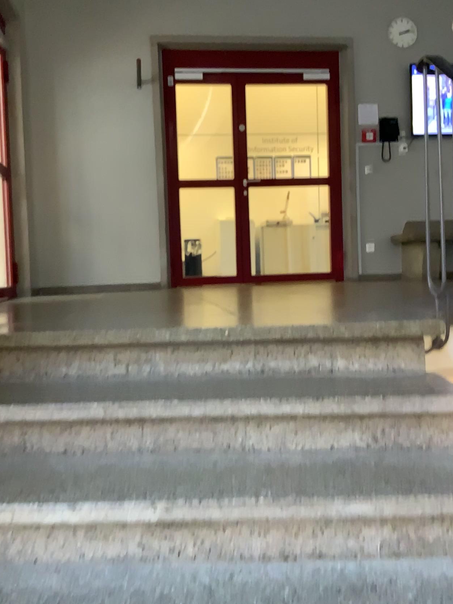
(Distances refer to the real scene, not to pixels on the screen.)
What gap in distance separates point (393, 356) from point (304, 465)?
604mm

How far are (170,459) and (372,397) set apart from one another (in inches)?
24.8

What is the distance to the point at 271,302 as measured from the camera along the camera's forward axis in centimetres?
252

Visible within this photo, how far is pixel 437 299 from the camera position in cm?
213

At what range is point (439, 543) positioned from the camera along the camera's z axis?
1443 mm

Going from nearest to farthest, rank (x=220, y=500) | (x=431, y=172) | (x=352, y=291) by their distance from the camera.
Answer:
(x=220, y=500)
(x=431, y=172)
(x=352, y=291)

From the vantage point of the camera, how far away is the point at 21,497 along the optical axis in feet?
4.75

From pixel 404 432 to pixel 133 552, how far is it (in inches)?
32.7

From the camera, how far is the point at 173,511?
145 cm

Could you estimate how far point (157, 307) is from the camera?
8.96ft

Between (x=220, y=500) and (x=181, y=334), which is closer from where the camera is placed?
(x=220, y=500)

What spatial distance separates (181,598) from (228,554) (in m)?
0.19

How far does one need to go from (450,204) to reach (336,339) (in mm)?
592

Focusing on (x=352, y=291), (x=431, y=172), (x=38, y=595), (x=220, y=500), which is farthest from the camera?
(x=352, y=291)

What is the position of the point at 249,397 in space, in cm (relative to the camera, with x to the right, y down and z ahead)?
(7, 29, 181)

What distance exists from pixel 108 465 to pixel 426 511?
2.70ft

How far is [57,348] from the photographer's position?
2.07 metres

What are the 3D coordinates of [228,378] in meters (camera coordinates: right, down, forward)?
(0.01, 0.25, 1.96)

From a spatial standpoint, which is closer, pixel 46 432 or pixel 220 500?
pixel 220 500

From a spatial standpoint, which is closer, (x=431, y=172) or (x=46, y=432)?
(x=46, y=432)

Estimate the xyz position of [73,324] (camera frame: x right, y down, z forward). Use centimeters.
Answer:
(-59, 8, 222)

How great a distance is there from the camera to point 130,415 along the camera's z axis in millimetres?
1752

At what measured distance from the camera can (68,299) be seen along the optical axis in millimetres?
2985
